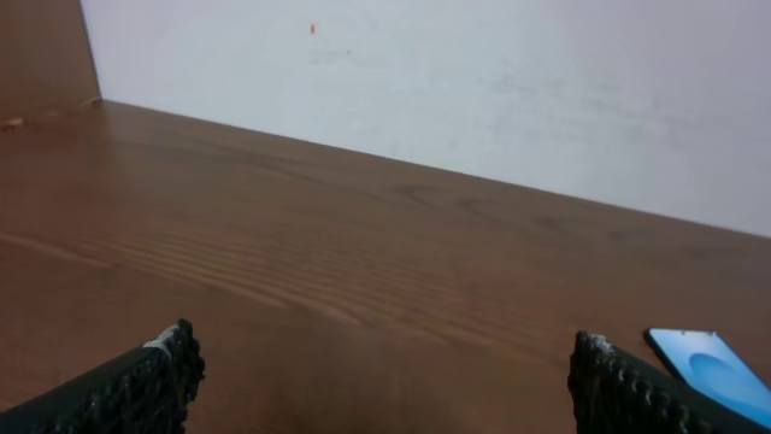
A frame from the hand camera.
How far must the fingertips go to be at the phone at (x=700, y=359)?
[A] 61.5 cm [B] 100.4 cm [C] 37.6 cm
C
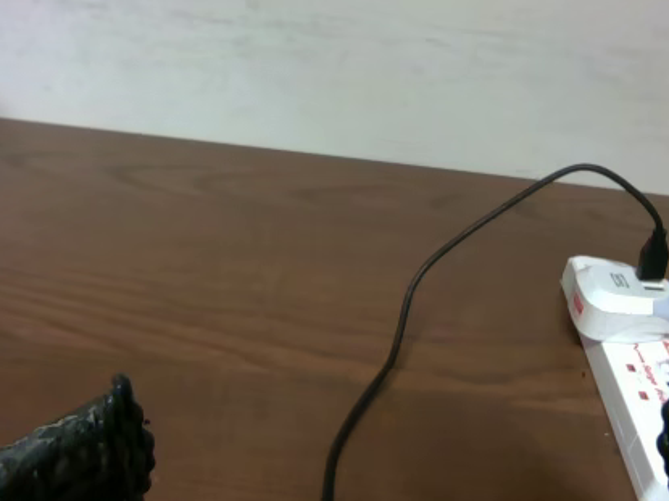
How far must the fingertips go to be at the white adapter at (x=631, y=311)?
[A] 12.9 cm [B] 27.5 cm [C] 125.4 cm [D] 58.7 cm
B
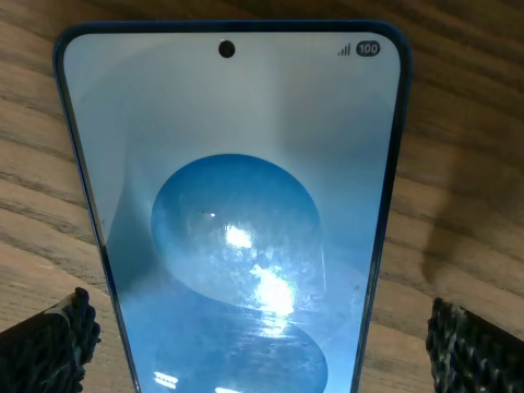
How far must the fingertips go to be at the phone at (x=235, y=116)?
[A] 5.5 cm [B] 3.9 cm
A
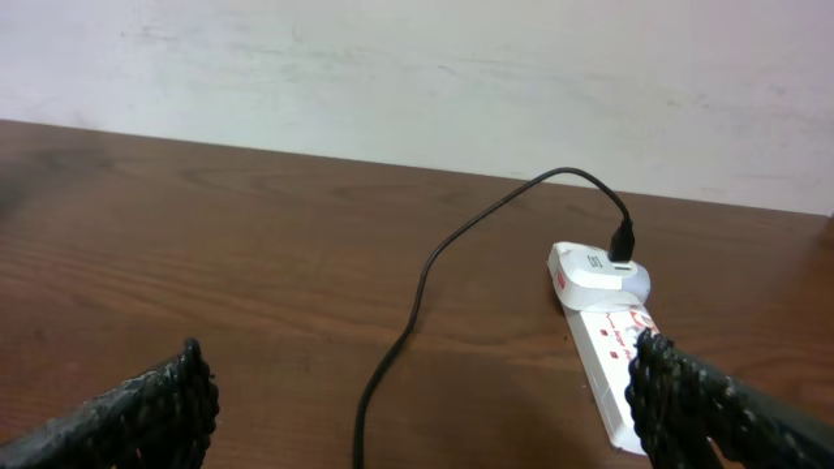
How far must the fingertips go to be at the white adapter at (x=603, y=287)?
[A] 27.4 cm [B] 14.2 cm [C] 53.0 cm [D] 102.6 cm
A
